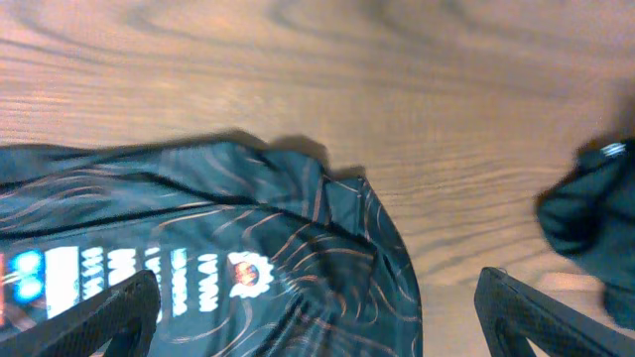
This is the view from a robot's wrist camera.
Question: Should the end effector go left or right so it's aligned with the black fabric seen at <587, 207>?
Answer: right

Question: Give me the depth of the black fabric seen at <587, 207>.
Answer: approx. 29.9 cm

